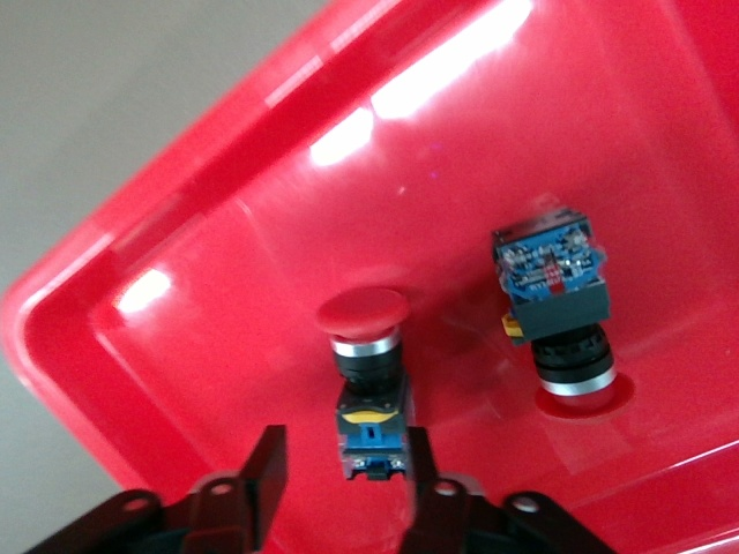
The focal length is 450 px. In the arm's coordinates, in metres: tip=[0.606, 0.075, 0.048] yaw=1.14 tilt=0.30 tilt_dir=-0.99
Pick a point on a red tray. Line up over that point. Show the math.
Red tray: pixel (413, 126)
Going straight down, the gripper lands at: (357, 413)
Gap right in the image ≈ 0.020 m
Gap up in the image ≈ 0.112 m
Image right, in the arm's axes = (cos(yaw), sin(yaw)) = (cos(1.14), sin(1.14)) = (0.418, 0.909)
Image up, in the arm's axes = (-sin(yaw), cos(yaw)) = (-0.909, 0.418)
Move = gap right × image right + gap up × image up = 0.020 × (0.418, 0.909) + 0.112 × (-0.909, 0.418) = (-0.093, 0.065) m
Goal = tip + move = (0.606, 0.075) + (-0.093, 0.065) = (0.513, 0.140) m
Length of the move = √((-0.093)² + 0.065²) = 0.113 m
Already lined up (within 0.02 m)? 0.113 ≥ 0.02, so no
